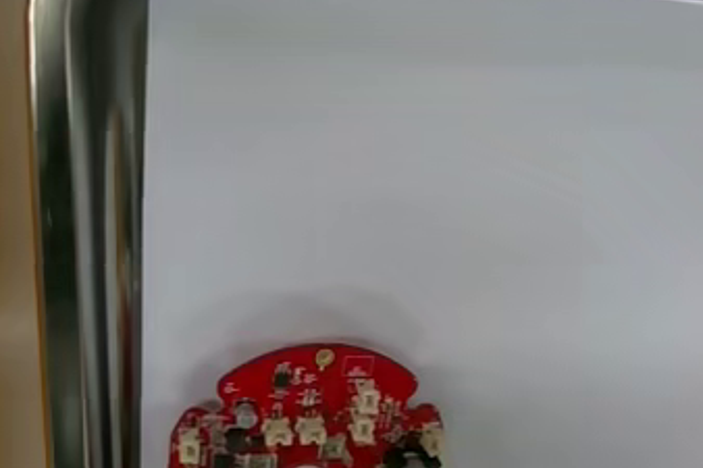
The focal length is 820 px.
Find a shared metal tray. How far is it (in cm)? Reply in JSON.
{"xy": [90, 3], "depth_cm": 21.4}
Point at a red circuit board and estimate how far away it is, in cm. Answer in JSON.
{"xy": [346, 414], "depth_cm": 26.3}
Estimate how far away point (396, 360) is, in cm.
27.7
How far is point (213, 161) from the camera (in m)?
0.249
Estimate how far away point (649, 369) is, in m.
0.299
